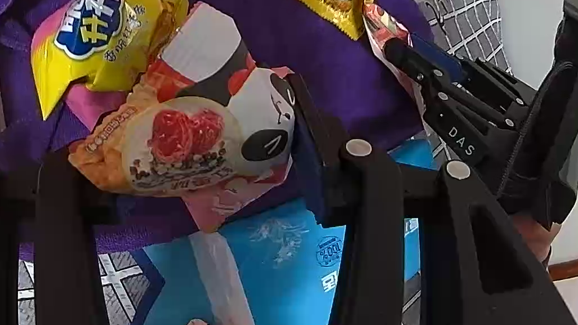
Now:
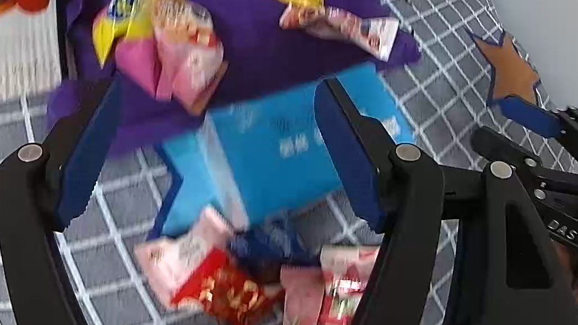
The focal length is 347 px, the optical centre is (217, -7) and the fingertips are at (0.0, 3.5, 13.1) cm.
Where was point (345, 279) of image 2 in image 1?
out of view
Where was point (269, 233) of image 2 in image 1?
out of view
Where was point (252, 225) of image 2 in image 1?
out of view
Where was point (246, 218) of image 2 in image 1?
out of view
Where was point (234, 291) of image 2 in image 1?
out of view
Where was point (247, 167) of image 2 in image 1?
[272, 305]
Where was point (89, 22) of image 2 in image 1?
[27, 25]
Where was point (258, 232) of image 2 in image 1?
out of view
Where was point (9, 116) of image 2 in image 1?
out of view
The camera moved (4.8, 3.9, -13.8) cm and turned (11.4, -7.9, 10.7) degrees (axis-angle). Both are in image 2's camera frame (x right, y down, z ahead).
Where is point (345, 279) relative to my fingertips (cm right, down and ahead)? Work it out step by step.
Match in image 1: out of view, so can't triangulate
Depth by eye ≈ 18.0 cm
Right of the camera ≈ 9.5 cm
Down from the camera ≈ 21.4 cm
Offset = (right, down, depth) - fingertips = (9.5, 21.4, 18.0) - (0.0, 3.5, 13.1) = (9.5, 17.9, 4.9) cm
Would closing now pinch that exact spot? no
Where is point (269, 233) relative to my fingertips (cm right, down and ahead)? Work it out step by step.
Match in image 1: out of view, so can't triangulate
Depth by eye ≈ 20.5 cm
Right of the camera ≈ 3.7 cm
Down from the camera ≈ 17.3 cm
Offset = (right, down, depth) - fingertips = (3.7, 17.3, 20.5) - (0.0, 3.5, 13.1) = (3.7, 13.8, 7.4) cm
Would closing now pinch that exact spot? no
